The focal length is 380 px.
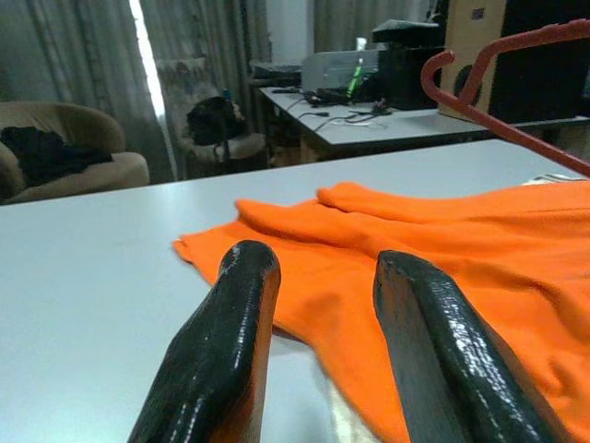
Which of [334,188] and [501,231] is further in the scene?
[334,188]

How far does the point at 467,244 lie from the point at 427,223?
0.054 m

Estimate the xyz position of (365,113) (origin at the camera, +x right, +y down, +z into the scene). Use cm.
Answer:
(20.0, -31.2, 109.5)

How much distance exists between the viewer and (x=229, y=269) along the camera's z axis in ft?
0.269

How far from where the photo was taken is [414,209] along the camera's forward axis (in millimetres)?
419

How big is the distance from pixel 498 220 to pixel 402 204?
0.363 ft

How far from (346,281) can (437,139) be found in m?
0.664

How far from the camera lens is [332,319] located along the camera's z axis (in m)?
0.255

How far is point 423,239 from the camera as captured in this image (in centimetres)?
33.9

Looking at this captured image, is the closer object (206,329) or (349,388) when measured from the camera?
(206,329)

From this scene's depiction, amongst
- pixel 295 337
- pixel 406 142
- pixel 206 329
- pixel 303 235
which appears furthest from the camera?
pixel 406 142

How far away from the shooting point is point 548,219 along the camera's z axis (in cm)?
33.0

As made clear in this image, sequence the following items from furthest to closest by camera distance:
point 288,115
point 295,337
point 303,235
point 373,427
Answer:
point 288,115, point 303,235, point 295,337, point 373,427

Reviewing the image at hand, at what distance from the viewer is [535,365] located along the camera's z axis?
0.213 m

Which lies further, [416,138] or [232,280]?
[416,138]

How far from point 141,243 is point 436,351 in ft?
1.480

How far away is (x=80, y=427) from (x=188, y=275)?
0.171 m

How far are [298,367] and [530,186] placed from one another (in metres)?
0.339

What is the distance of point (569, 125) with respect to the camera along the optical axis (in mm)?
907

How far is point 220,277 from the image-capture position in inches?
3.16

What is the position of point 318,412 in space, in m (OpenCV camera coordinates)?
(0.013, 0.113, 0.220)

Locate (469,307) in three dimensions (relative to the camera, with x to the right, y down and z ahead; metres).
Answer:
(0.031, 0.016, 0.068)

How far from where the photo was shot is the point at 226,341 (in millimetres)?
61
